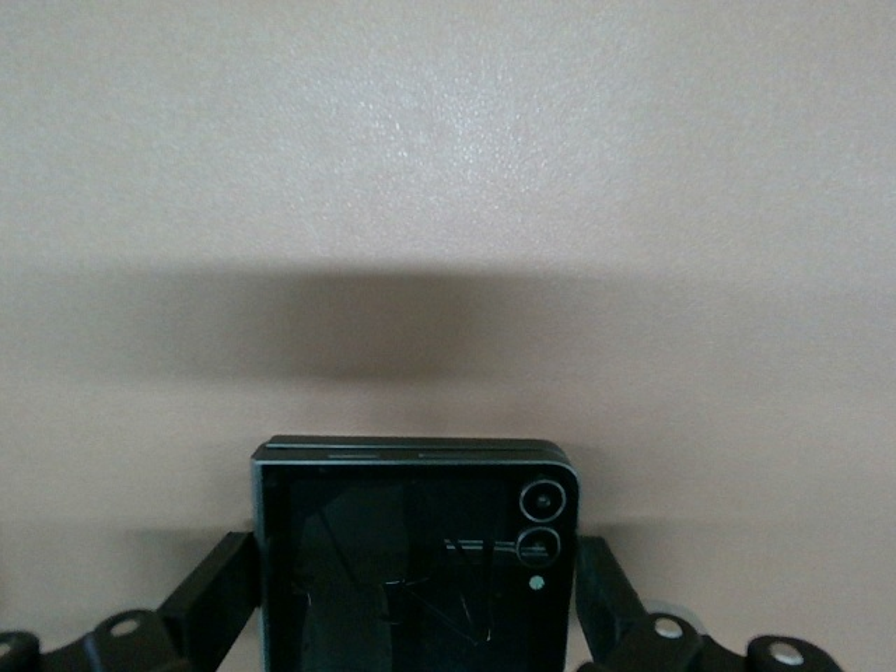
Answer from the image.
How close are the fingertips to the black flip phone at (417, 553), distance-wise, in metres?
0.029
